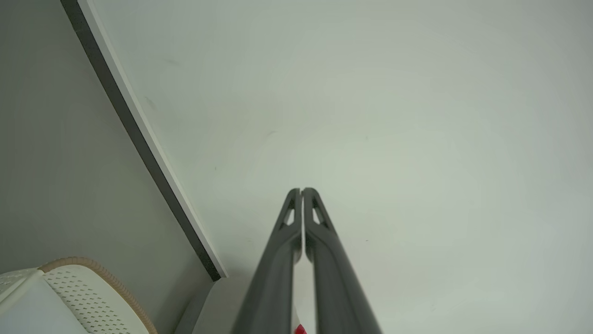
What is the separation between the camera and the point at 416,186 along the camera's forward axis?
62.7 centimetres

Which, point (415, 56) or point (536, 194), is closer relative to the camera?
point (415, 56)

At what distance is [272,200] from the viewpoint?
686mm

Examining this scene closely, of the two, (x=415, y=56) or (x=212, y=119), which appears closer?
(x=415, y=56)

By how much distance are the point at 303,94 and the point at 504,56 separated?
0.439 metres

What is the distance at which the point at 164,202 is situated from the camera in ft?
2.314

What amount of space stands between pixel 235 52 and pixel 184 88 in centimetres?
15.6

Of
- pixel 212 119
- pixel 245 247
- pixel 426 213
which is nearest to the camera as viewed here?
pixel 212 119

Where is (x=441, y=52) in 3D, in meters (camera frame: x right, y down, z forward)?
(0.305, -0.263, 0.467)

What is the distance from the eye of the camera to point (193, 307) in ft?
2.239

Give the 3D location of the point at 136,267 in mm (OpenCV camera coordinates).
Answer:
(-418, 237, 573)

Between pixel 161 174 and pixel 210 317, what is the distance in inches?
17.11

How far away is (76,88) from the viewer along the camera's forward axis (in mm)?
482

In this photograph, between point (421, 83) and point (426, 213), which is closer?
point (421, 83)

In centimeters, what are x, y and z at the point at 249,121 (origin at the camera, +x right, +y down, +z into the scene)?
(-12.1, -13.9, 56.8)

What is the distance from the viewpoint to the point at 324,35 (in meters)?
0.468

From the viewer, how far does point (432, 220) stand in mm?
678

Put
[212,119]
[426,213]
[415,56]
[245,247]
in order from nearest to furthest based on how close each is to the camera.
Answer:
1. [415,56]
2. [212,119]
3. [426,213]
4. [245,247]

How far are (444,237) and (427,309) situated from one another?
395 mm

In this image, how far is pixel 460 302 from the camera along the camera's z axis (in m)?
0.856

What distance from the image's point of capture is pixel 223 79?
523 millimetres

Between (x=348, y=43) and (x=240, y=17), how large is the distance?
23.1cm

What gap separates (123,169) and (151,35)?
33.5cm
